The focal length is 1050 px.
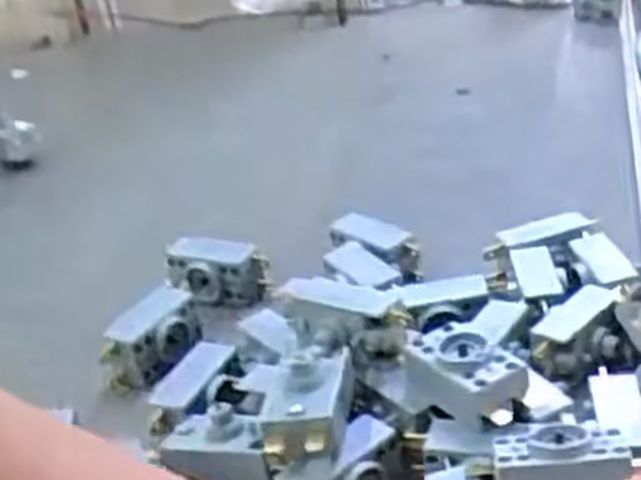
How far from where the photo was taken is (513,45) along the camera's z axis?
0.853m

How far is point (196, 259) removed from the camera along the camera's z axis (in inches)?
21.88

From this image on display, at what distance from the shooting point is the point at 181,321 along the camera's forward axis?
511 mm

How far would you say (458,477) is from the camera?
366 millimetres

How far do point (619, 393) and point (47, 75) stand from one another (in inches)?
26.14

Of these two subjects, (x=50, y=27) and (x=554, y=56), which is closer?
(x=554, y=56)

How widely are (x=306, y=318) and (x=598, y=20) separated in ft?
1.714

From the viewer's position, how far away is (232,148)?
28.12 inches

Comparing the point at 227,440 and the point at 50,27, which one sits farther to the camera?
the point at 50,27

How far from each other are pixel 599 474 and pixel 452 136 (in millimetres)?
388

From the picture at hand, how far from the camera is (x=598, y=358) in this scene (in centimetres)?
43.8

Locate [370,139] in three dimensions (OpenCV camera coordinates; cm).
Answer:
(3.4, -6.5, 69.5)

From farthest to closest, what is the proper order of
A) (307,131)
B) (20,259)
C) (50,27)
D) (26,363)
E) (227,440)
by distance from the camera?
(50,27), (307,131), (20,259), (26,363), (227,440)

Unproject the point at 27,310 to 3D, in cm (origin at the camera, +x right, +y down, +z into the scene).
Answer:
(-15.5, 3.9, 59.0)

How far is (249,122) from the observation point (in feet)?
2.453

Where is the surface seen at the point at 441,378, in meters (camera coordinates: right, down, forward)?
(0.046, 0.053, 0.395)

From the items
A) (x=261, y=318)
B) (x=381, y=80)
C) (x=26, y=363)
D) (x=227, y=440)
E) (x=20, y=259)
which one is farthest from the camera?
(x=381, y=80)

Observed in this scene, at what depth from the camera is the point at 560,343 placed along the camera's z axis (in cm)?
43.3

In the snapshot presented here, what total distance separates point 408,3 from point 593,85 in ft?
0.866

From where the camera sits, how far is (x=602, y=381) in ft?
1.316

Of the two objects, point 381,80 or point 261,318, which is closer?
point 261,318

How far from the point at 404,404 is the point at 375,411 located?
0.015 m

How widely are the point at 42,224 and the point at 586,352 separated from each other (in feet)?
1.246
